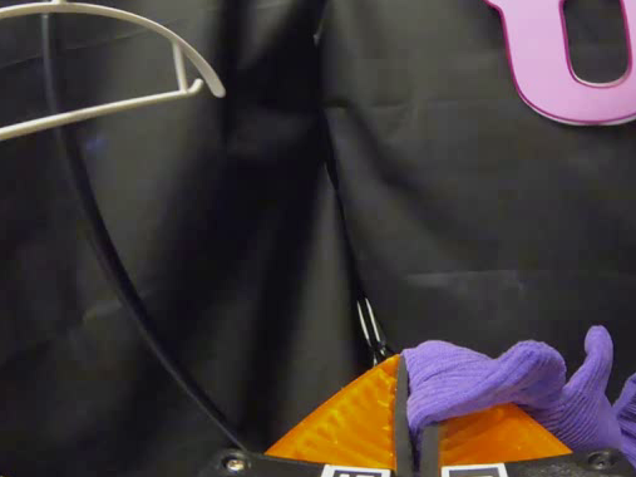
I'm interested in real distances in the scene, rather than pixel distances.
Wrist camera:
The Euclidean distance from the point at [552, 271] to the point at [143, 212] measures 597 millimetres.
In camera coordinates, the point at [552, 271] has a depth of 554 millimetres.
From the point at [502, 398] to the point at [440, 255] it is 571 millimetres.
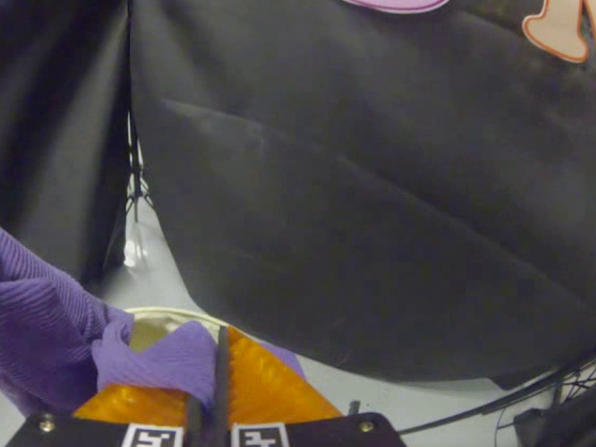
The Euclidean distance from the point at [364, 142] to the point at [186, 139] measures 353 millimetres.
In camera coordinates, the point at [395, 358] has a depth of 770 millimetres.
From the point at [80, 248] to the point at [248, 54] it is 679 millimetres.
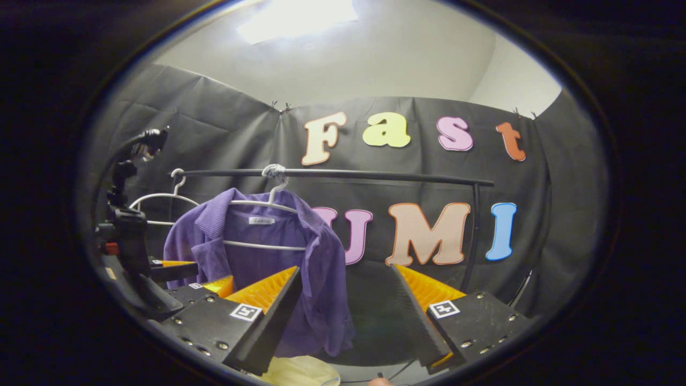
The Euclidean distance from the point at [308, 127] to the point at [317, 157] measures 302 millimetres.
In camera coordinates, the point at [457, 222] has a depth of 570 millimetres.
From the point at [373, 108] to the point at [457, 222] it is 857 millimetres.
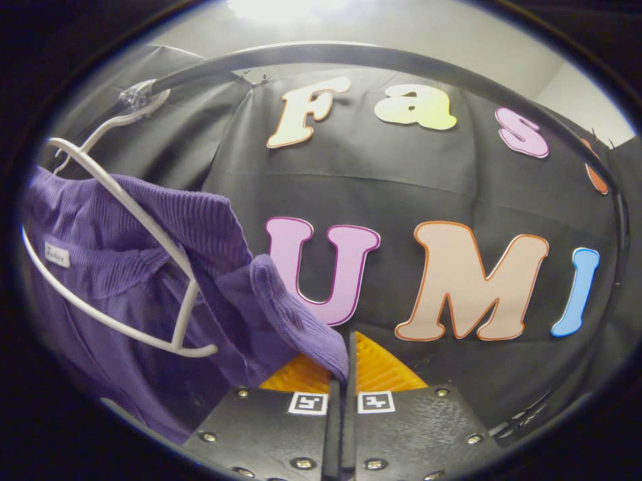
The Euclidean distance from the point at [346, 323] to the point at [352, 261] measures 159 millimetres.
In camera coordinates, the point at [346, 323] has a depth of 436 millimetres.
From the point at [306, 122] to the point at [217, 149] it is 362 millimetres.
